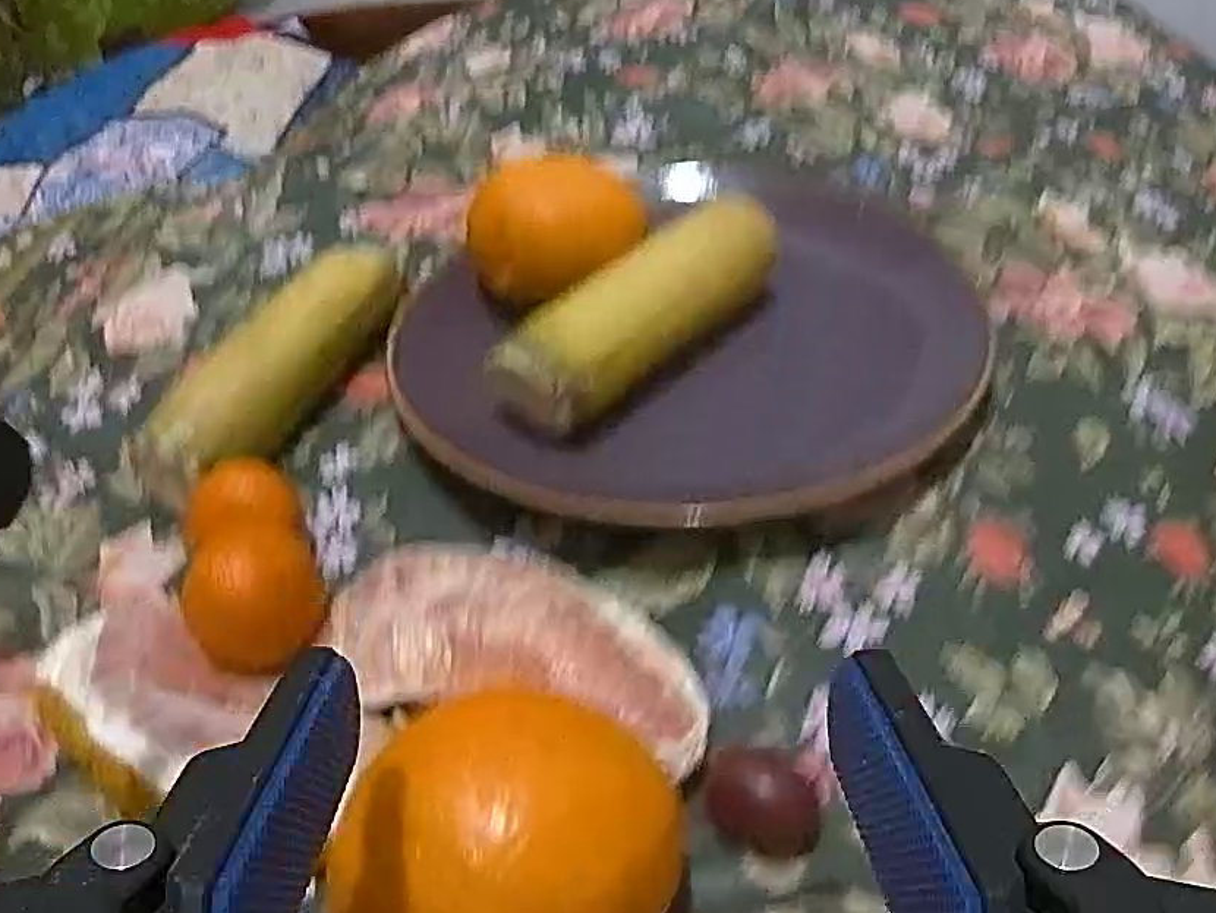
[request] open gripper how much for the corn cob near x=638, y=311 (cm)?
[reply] 3.5 centimeters
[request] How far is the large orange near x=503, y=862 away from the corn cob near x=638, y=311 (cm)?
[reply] 17.4 centimeters
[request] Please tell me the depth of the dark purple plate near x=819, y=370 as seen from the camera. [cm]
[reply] 27.8 centimeters
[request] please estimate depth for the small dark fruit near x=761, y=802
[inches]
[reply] 6.7 inches
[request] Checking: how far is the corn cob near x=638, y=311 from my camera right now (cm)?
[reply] 26.3 centimeters
